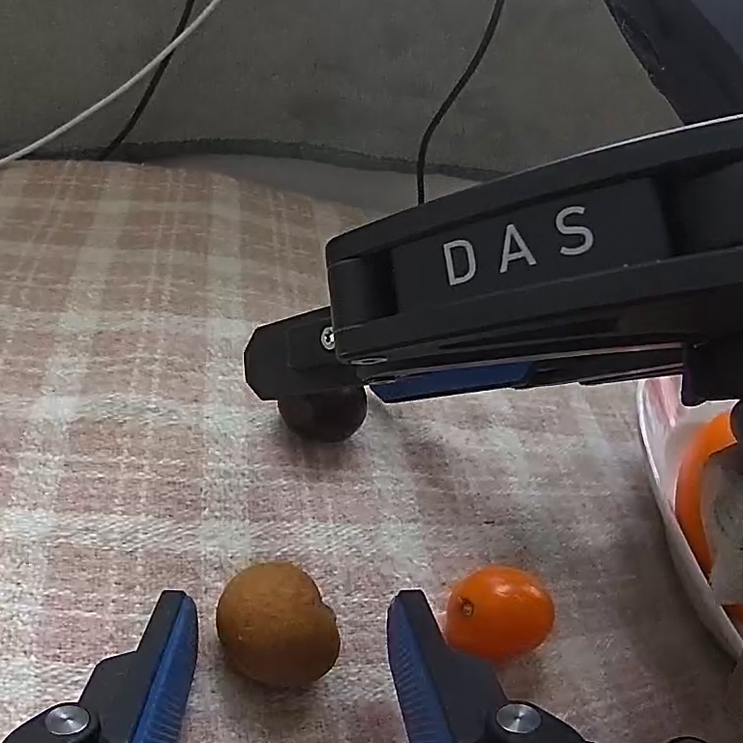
Operator: Tell me the width of the brown longan in the real world. Give it in cm. Number only.
Robot: 2.4
Operator: In terms of distance to the camera, which is greater: the grey cushion or the orange kumquat?
Robot: grey cushion
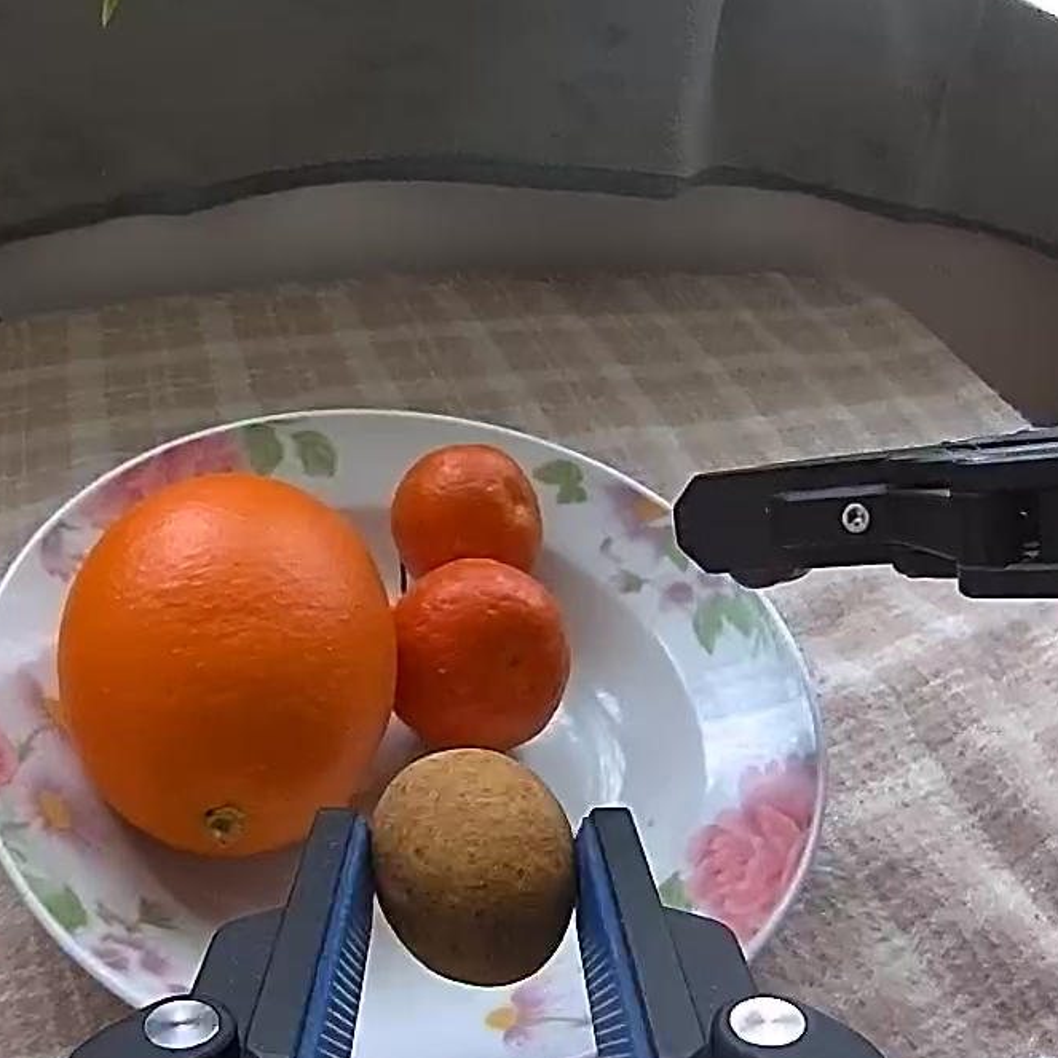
Operator: Tell me the width of the brown round fruit in the real world. Give it in cm. Number only.
Robot: 2.3
Operator: In terms of distance to the camera, which is greater: the floral plate or the brown round fruit?
Robot: floral plate
